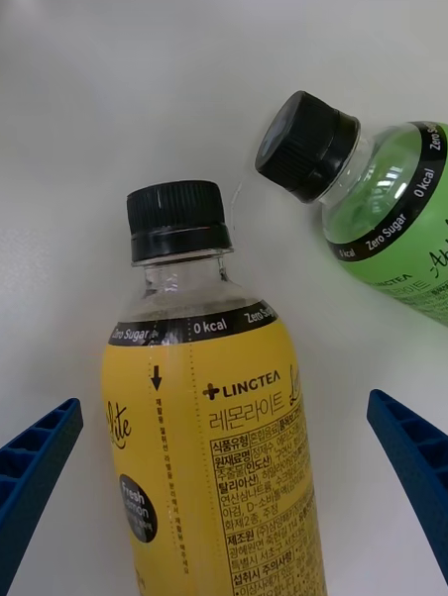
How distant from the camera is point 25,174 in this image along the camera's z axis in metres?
0.139

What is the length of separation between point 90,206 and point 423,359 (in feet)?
0.568

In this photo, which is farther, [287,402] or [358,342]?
[358,342]

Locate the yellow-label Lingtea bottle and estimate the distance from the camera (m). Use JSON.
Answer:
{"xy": [213, 450], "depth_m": 0.100}

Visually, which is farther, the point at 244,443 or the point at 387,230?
the point at 387,230

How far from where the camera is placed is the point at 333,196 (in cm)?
13.7

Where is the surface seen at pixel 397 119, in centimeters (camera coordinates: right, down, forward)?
(8.3, -8.6, 18.3)

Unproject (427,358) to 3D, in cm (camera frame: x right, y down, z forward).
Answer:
(10.4, 3.1, 19.7)

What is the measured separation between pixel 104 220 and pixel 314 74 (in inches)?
4.42

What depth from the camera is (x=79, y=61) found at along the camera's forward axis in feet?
0.466

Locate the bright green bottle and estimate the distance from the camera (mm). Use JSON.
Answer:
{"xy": [404, 233], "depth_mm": 123}

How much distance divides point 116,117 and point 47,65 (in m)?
0.029

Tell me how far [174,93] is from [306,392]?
14.0 centimetres

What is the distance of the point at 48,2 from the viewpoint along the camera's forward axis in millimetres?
138

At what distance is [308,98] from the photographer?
0.401ft

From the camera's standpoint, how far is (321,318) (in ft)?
0.584

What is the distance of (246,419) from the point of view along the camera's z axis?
101 millimetres

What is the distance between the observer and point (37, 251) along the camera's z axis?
0.142m

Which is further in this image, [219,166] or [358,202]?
[219,166]
